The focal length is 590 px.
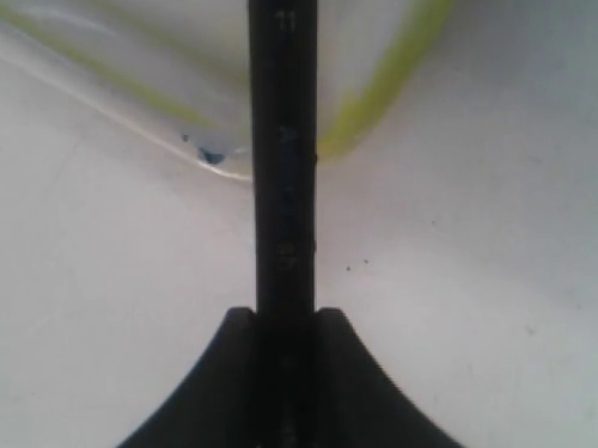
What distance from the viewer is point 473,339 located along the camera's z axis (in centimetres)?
15.3

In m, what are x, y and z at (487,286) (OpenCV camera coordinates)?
(0.046, 0.015, 0.148)

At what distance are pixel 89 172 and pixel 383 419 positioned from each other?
0.350ft

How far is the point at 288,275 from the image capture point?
103mm

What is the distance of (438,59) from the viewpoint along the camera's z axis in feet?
0.437

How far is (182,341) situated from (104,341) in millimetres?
23

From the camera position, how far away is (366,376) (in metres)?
0.091

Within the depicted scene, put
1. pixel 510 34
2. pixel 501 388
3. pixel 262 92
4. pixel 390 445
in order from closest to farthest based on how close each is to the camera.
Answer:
1. pixel 390 445
2. pixel 262 92
3. pixel 510 34
4. pixel 501 388

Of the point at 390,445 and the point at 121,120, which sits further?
the point at 121,120

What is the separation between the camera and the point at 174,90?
0.450 ft

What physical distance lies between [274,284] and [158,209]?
63 mm

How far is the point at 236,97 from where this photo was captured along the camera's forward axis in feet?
0.455

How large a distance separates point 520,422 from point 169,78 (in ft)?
0.409

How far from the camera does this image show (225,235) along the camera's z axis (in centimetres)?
15.4

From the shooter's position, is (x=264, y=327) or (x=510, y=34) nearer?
(x=264, y=327)

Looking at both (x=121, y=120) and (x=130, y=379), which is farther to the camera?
(x=130, y=379)

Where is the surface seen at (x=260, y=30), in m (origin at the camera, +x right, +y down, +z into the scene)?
(-0.006, -0.032, 0.096)

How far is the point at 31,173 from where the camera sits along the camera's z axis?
6.12 inches

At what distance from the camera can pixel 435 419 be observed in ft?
0.531

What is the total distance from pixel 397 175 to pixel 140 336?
85mm

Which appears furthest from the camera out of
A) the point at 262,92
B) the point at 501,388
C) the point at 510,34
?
the point at 501,388

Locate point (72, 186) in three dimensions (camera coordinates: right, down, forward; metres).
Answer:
(-0.061, -0.010, 0.155)
